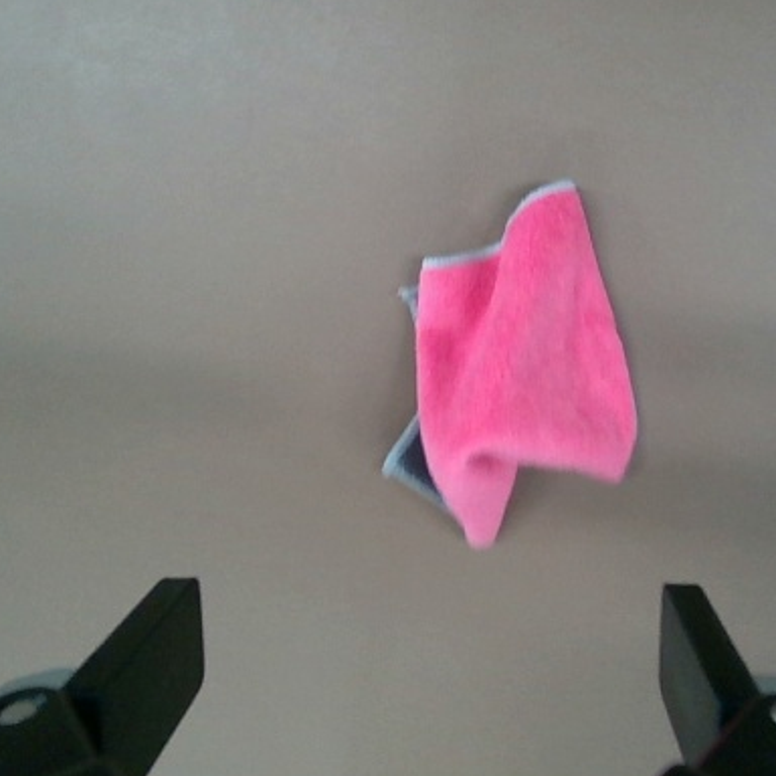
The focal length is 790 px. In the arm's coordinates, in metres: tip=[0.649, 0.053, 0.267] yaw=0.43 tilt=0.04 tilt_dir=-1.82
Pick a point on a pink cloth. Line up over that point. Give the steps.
Pink cloth: at (522, 372)
Where the gripper would land: (476, 371)
Error right in the picture ≈ 0.023 m
Error up in the picture ≈ -0.001 m
Picture right, in the arm's axes = (cos(yaw), sin(yaw)) = (cos(0.43), sin(0.43)) = (0.909, 0.417)
Picture up, in the arm's axes = (-sin(yaw), cos(yaw)) = (-0.417, 0.909)
Move = error right · picture right + error up · picture up = 0.023 · (0.909, 0.417) + (-0.001) · (-0.417, 0.909) = (0.021, 0.009) m
Goal = tip + move = (0.649, 0.053) + (0.021, 0.009) = (0.670, 0.062) m
Length of the move = √(0.021² + 0.009²) = 0.023 m
Lined up before moving (within 0.02 m)? 0.023 ≥ 0.02, so no
